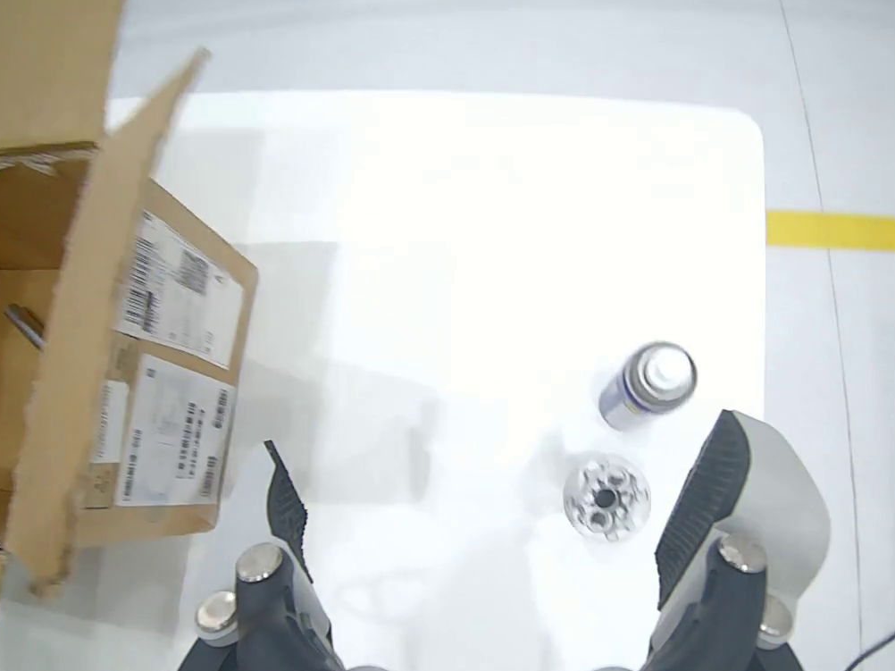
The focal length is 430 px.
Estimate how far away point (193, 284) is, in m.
0.312
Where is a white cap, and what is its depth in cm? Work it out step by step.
Location: (667, 367)
Edges: (643, 374), (691, 364)
Size in pixels = √((691 - 643)² + (374 - 364)²) = 49 px
Actual size ≈ 2.8 cm
Depth = focal length · actual size / size in pixels = 430 · 2.8 / 49 = 24.6 cm
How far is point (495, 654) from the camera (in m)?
0.325
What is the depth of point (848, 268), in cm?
98.9
